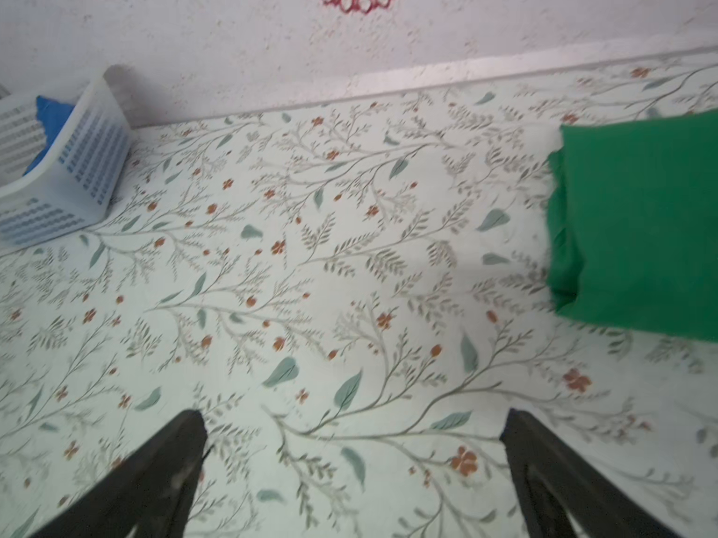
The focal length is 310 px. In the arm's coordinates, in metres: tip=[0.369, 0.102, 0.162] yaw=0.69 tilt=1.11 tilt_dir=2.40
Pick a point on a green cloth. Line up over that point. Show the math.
Green cloth: pixel (678, 209)
Where the gripper would land: (415, 461)
Offset right in the image ≈ 0.194 m
Offset up in the image ≈ 0.124 m
Image right, in the arm's axes = (cos(yaw), sin(yaw)) = (cos(0.69), sin(0.69)) = (0.771, 0.637)
Image up, in the arm's axes = (-sin(yaw), cos(yaw)) = (-0.637, 0.771)
Move = offset right × image right + offset up × image up = 0.194 × (0.771, 0.637) + 0.124 × (-0.637, 0.771) = (0.071, 0.219) m
New position = tip + move = (0.369, 0.102) + (0.071, 0.219) = (0.440, 0.321) m
Length of the move = √(0.071² + 0.219²) = 0.230 m
Lined up to begin with (within 0.02 m)? 0.230 ≥ 0.02, so no
